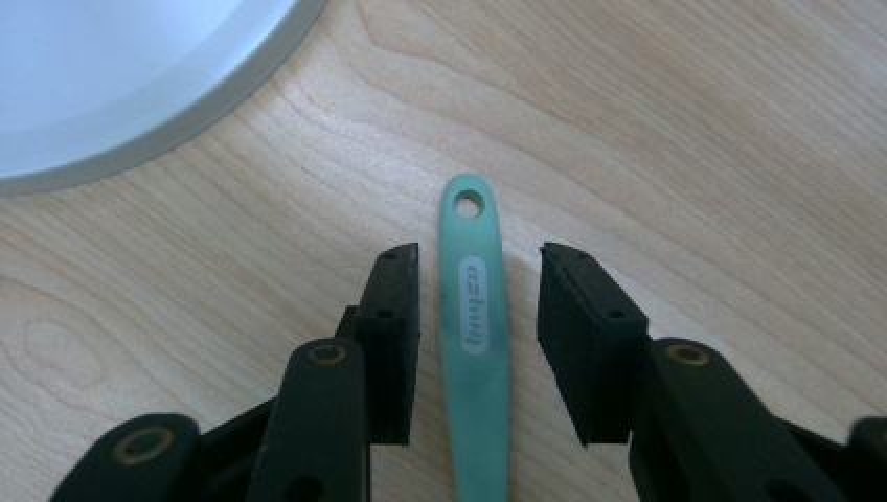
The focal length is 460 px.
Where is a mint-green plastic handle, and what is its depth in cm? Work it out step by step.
Pixel: (471, 270)
Edge pixels: (442, 339), (507, 336)
Span in pixels = √((507 - 442)² + (339 - 336)²) = 65 px
Actual span ≈ 1.7 cm
Distance from the camera = focal length · actual span / span in pixels = 460 · 1.7 / 65 = 12.0 cm
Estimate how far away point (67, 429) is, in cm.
12.0
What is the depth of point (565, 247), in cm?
9.4
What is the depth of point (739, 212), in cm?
12.8
